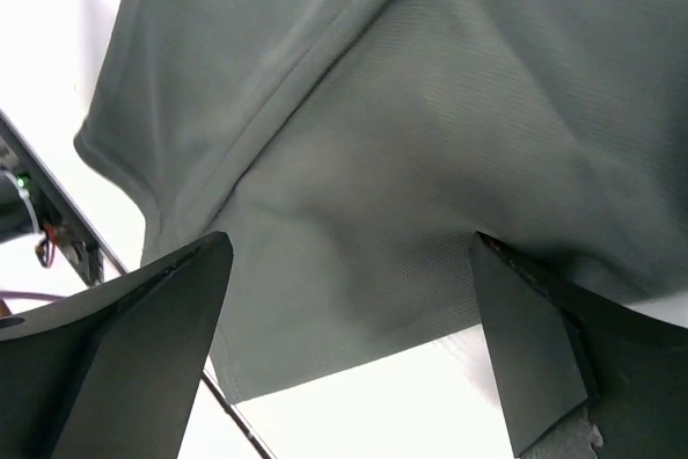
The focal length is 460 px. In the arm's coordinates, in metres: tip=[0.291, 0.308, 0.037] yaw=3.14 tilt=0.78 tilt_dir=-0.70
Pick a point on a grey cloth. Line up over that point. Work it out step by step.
Grey cloth: at (349, 89)
Spot straight below the gripper: (392, 216)
Gap right in the picture ≈ -0.019 m
Gap up in the picture ≈ 0.044 m
Picture right, in the arm's axes = (cos(yaw), sin(yaw)) = (cos(3.14), sin(3.14)) = (-1.000, 0.002)
Picture up, in the arm's axes = (-sin(yaw), cos(yaw)) = (-0.002, -1.000)
Move = gap right * picture right + gap up * picture up = -0.019 * (-1.000, 0.002) + 0.044 * (-0.002, -1.000) = (0.019, -0.044) m
Target = tip + move = (0.291, 0.308) + (0.019, -0.044) = (0.310, 0.264) m
Length of the move = sqrt(0.019^2 + (-0.044)^2) = 0.048 m
Lined up to begin with (within 0.02 m)? 0.048 >= 0.02, so no
